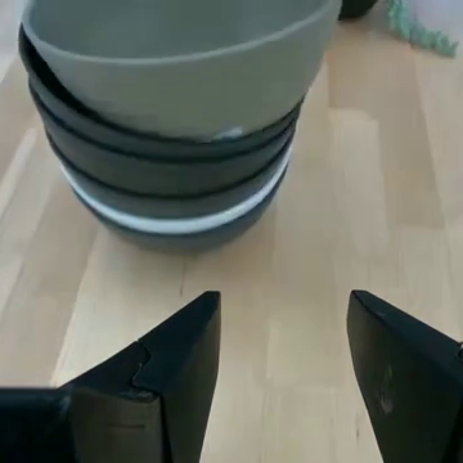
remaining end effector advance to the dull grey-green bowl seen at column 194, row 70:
3 inches.
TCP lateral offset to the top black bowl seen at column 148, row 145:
Left by 2 inches.
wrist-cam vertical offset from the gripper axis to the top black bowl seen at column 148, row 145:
Up by 1 inch.
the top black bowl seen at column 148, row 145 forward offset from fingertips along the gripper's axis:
4 inches.
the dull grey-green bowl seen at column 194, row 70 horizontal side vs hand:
Left.
